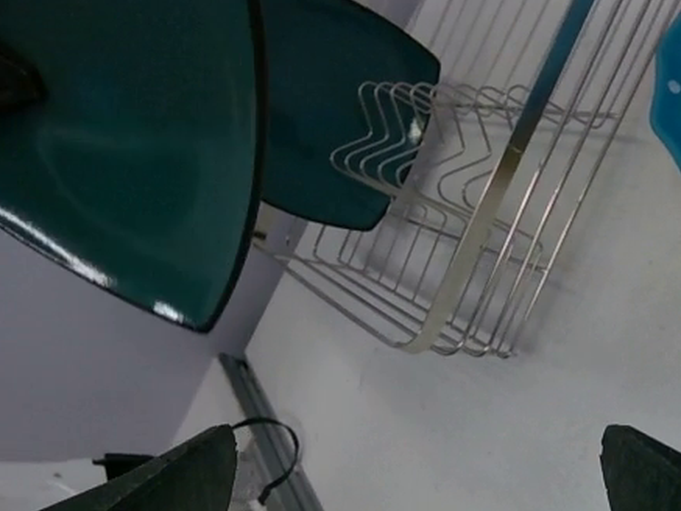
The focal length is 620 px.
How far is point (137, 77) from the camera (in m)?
0.268
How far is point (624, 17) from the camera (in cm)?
44.4
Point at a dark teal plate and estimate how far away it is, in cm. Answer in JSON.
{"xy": [331, 47], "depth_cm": 50.8}
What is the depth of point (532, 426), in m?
0.408
